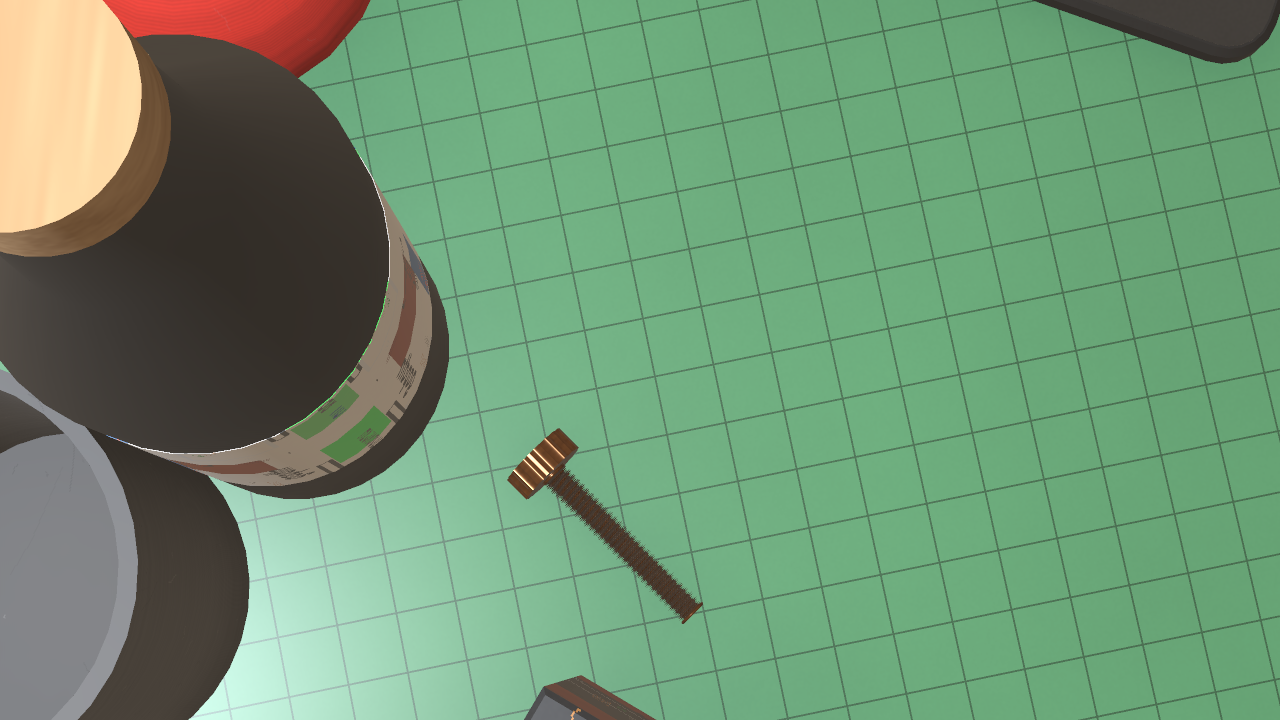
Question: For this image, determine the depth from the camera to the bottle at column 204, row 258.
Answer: 32.9 cm from the camera.

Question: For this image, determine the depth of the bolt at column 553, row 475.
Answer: 49.4 cm from the camera.

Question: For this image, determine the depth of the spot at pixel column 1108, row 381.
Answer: 50.5 cm from the camera.

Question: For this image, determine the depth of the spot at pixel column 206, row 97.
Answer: 33.6 cm from the camera.

